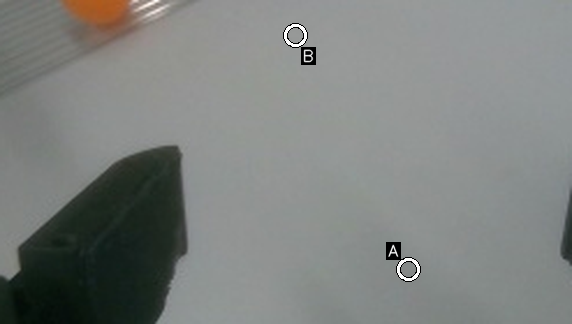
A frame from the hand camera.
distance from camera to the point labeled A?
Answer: 7.9 inches
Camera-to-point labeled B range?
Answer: 11.6 inches
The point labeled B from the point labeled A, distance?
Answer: 6.2 inches
